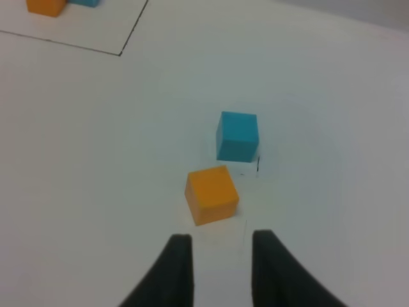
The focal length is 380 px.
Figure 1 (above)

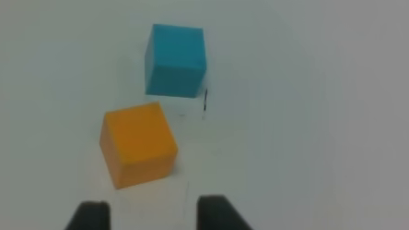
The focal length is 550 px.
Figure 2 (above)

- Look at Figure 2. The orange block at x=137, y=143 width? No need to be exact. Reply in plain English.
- Side to side, the width of the orange block at x=137, y=143 is about 2 inches.
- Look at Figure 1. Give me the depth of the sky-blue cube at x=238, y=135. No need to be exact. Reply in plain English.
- The distance from the camera to the sky-blue cube at x=238, y=135 is 16 inches.
